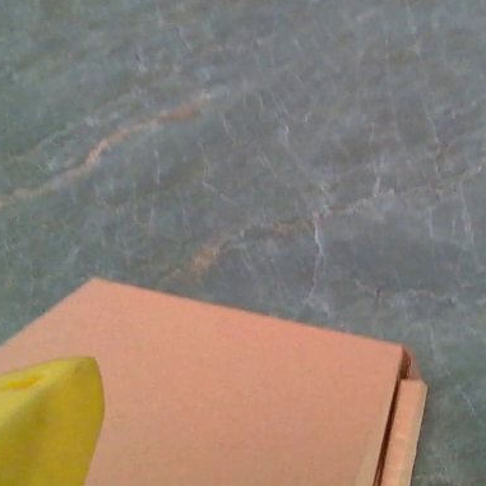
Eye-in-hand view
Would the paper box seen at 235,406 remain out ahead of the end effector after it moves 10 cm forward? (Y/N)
N
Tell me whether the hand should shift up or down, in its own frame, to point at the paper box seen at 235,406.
down
